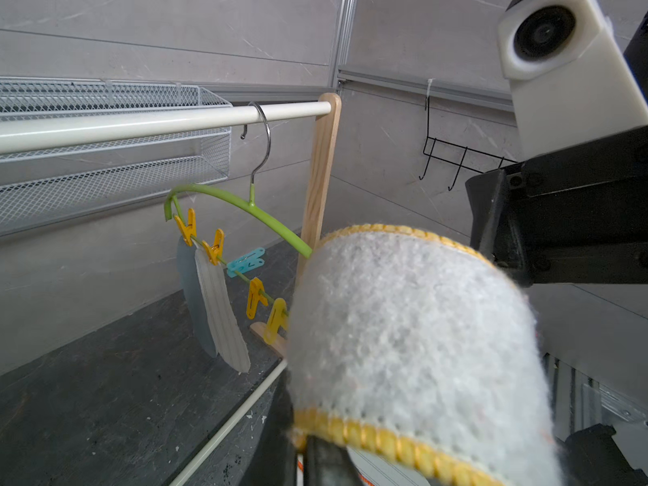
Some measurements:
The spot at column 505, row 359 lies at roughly 6.6 cm from the camera.
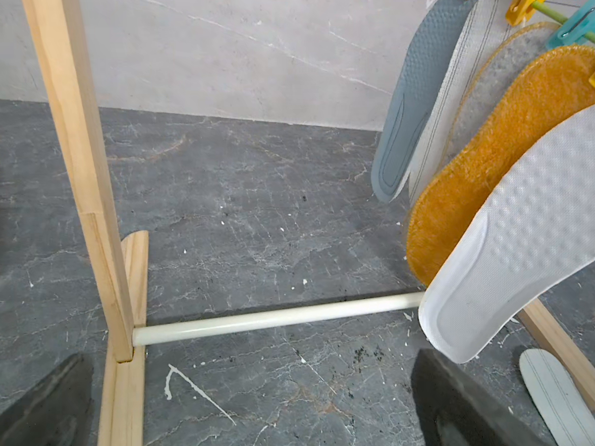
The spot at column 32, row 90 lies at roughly 45.7 cm from the camera.
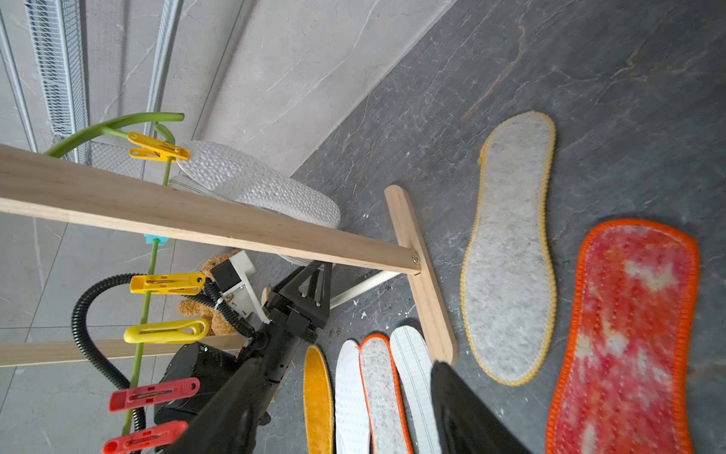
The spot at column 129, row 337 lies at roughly 19.2 cm from the camera.
